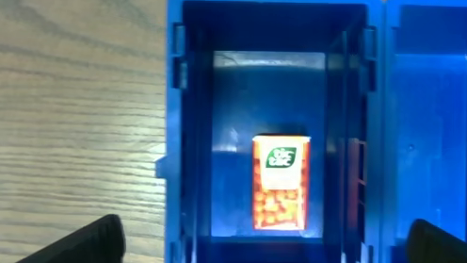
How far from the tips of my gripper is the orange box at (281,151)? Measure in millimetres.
87 mm.
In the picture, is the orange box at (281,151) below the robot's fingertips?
No.
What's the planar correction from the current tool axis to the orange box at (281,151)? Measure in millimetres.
Right: 7 mm and down: 20 mm.
